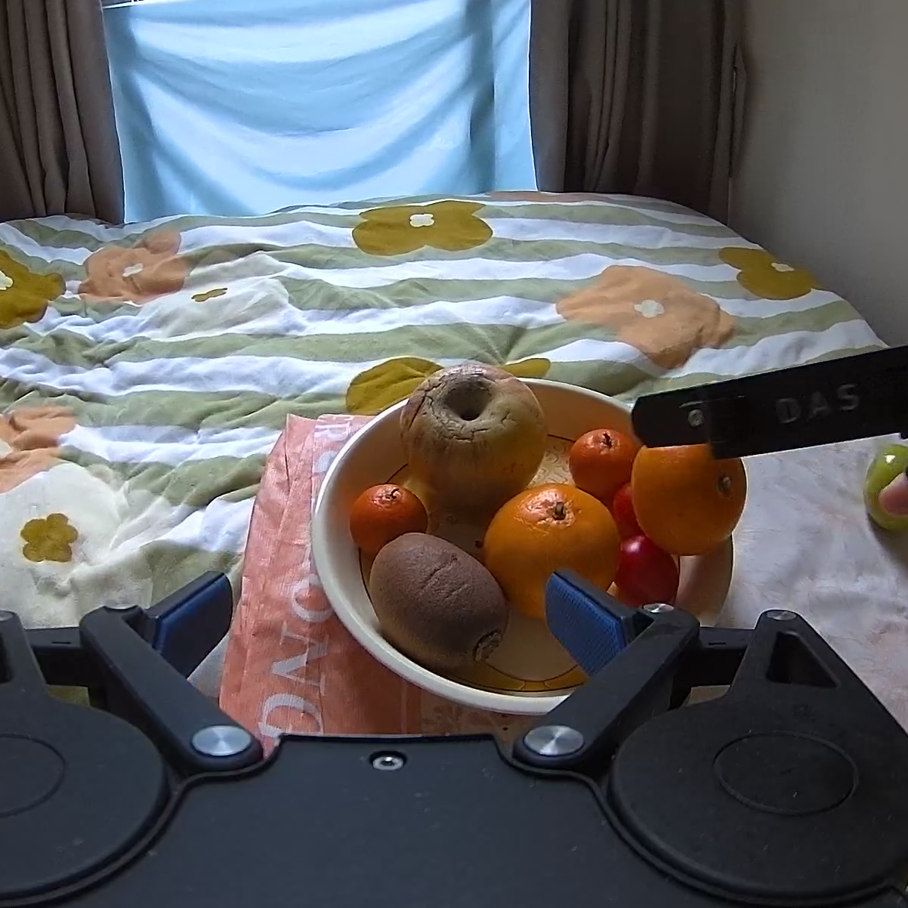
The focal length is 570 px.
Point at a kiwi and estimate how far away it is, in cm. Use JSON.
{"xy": [439, 606], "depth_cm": 21.4}
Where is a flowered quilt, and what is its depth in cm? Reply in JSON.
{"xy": [61, 398], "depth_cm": 75.8}
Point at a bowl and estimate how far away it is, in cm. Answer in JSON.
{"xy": [532, 671], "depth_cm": 22.2}
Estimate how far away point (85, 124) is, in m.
1.111
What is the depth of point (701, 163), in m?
1.225
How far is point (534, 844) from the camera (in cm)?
4.6
